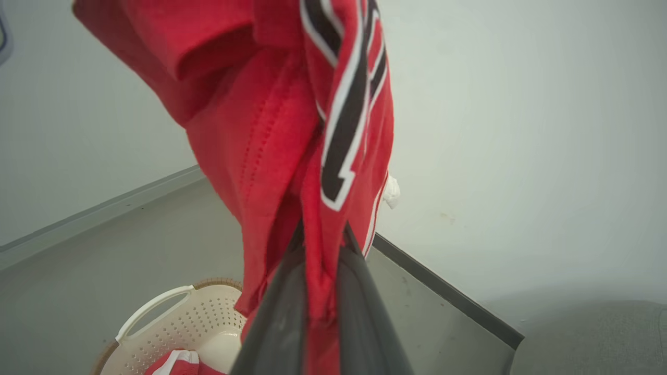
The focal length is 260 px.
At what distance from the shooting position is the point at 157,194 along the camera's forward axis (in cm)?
66.8

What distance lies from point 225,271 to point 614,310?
730 millimetres

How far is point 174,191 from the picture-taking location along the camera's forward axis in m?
0.70

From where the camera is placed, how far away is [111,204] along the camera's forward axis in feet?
1.96

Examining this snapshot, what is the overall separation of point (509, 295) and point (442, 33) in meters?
0.49

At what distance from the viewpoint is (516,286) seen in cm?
47.6

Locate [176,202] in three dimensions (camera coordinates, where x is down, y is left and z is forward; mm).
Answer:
(-13, 443, 712)

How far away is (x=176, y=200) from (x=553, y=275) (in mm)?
874

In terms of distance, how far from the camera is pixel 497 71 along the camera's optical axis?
1.216 feet

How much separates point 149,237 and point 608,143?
0.89 m

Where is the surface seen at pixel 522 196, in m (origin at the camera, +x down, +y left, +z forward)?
(-0.018, -0.307, 0.410)

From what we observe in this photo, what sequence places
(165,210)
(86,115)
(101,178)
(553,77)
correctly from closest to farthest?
(553,77) < (86,115) < (101,178) < (165,210)

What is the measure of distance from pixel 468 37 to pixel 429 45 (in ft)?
0.21

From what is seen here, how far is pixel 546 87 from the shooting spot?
0.34 m

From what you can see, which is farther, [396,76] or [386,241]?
[386,241]

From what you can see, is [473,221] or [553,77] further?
[473,221]

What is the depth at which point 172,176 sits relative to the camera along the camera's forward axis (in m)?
0.67

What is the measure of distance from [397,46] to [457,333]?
1.963 feet

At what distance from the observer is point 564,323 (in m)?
0.43

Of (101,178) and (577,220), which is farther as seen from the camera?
(101,178)

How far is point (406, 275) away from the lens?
650mm

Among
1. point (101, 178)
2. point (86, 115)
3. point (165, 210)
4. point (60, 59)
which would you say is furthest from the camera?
point (165, 210)

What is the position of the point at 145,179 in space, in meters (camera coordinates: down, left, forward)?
(-0.069, 0.469, 0.625)
